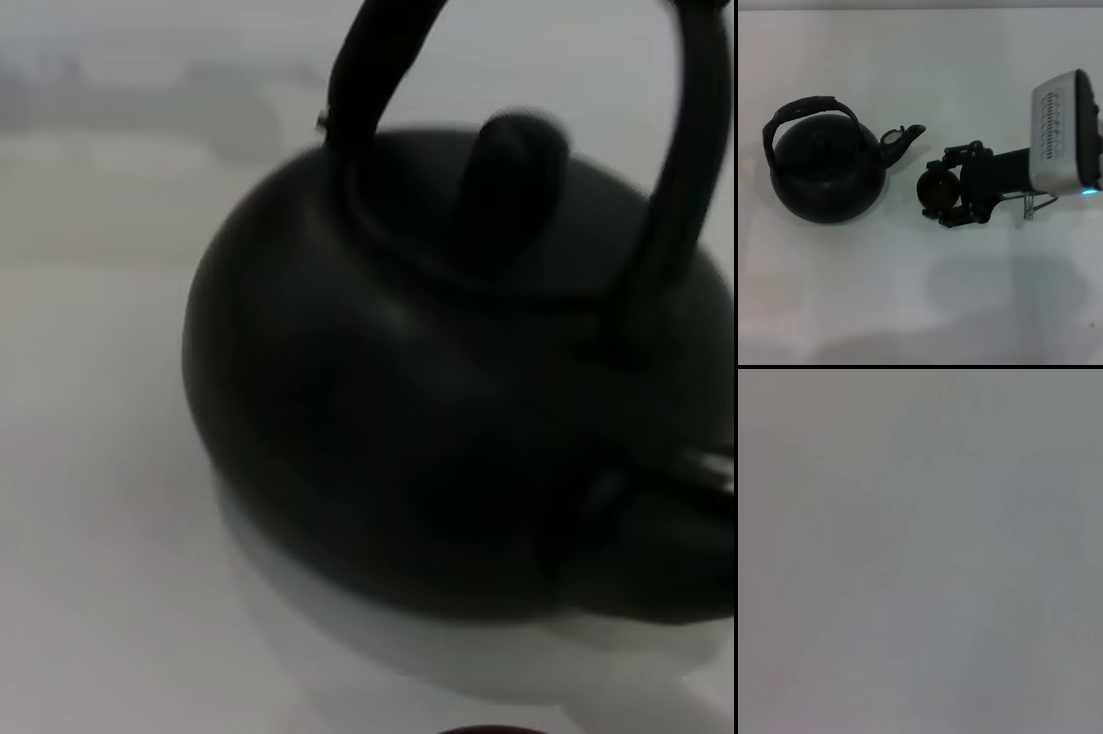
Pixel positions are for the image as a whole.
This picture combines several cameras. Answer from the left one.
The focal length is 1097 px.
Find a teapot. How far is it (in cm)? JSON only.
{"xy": [455, 387], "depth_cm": 21.6}
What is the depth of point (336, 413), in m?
0.227
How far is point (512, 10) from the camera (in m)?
0.586
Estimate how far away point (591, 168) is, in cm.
26.2
